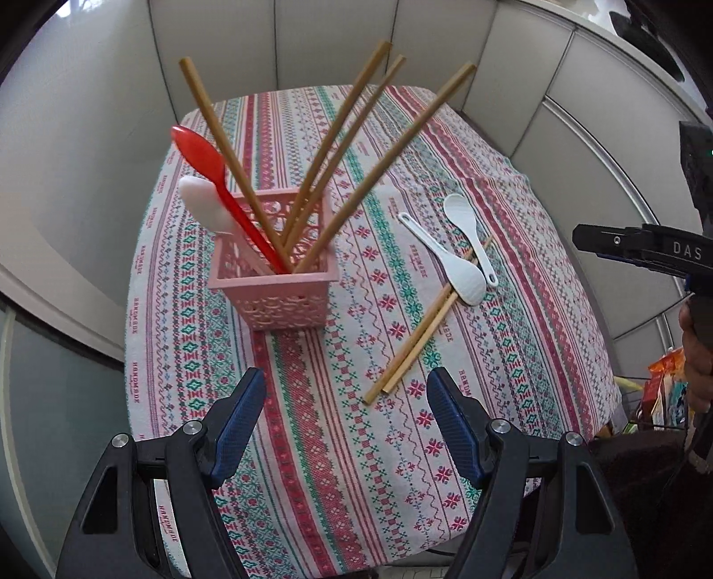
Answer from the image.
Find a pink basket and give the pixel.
(276,285)

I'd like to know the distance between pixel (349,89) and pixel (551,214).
About 761 mm.

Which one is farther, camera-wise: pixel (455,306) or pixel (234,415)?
Pixel (455,306).

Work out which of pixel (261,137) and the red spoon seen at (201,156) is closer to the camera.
The red spoon seen at (201,156).

